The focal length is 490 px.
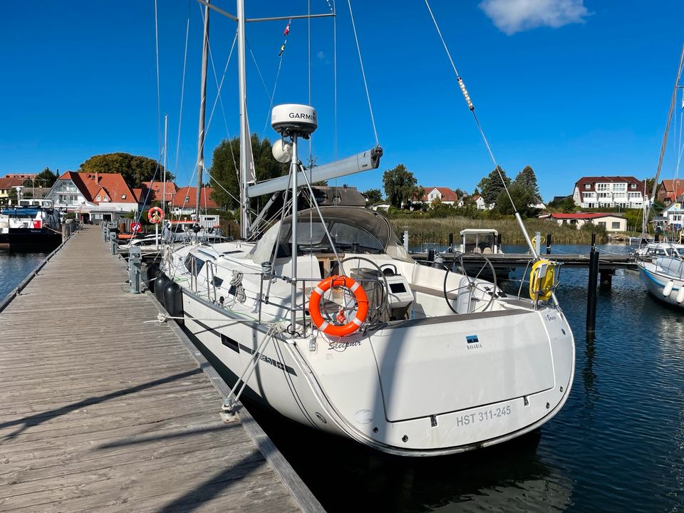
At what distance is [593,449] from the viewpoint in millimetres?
6387

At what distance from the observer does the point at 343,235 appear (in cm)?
817

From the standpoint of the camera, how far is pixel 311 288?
22.1 feet

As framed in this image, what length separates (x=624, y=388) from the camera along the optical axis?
8844 mm

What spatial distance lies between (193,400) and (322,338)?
5.40ft

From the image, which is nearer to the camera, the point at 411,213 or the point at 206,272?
the point at 206,272

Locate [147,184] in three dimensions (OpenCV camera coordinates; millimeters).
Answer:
(-30450, -11301, 76812)

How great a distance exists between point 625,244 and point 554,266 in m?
48.0

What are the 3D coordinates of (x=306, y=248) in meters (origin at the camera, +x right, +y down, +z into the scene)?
(-0.56, -0.13, 7.79)

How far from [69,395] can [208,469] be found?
7.59 ft

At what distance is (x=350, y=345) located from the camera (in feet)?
14.7

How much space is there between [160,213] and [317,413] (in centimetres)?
1997

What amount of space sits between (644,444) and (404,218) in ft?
158

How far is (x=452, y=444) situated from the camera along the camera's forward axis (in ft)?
15.2

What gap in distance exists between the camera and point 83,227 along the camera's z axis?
50.2 meters

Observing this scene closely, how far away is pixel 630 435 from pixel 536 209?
257ft

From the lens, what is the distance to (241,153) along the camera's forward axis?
10922 millimetres

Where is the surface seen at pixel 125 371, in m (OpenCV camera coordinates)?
(-2.64, 1.40, 5.98)

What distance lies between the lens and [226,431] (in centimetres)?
443

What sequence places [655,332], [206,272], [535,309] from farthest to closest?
[655,332] > [206,272] > [535,309]

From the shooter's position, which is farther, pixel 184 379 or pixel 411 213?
pixel 411 213

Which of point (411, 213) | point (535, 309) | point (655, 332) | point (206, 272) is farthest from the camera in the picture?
point (411, 213)

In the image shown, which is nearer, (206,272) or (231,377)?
(231,377)
